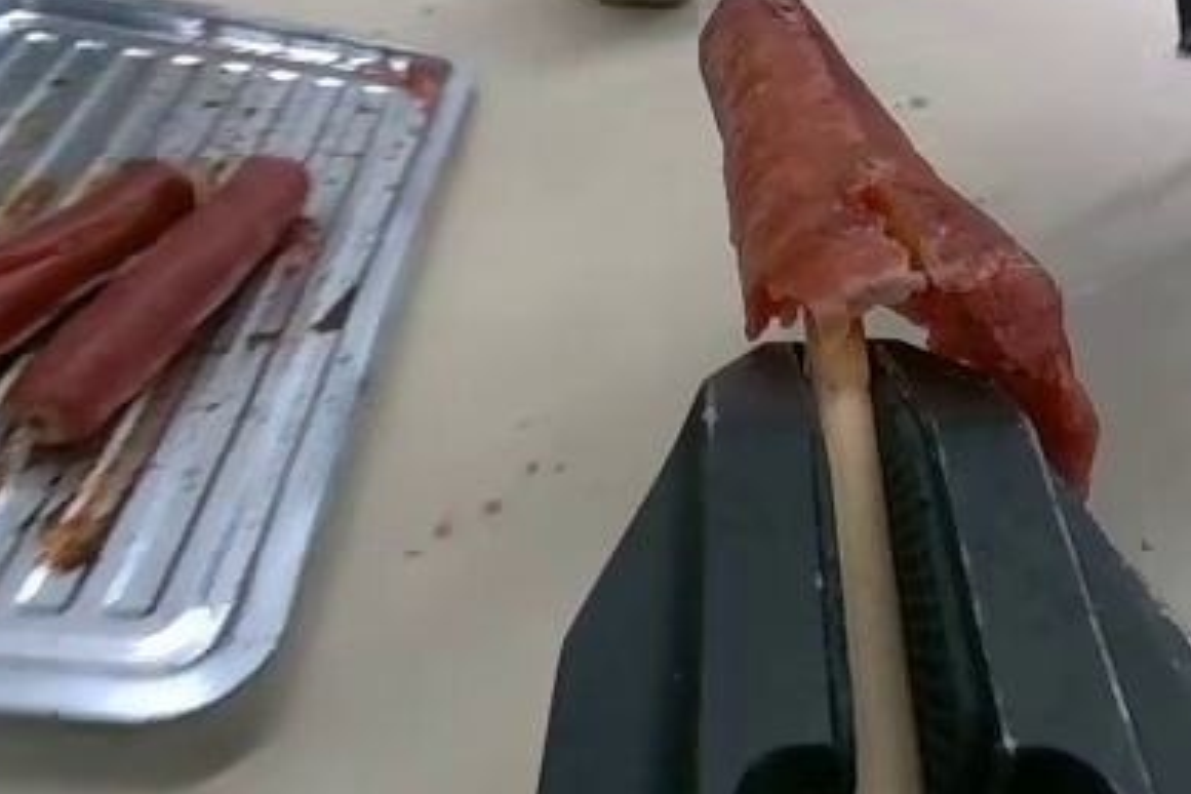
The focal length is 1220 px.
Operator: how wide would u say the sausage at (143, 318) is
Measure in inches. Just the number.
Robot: 0.7
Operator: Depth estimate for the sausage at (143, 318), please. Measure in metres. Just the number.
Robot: 0.223
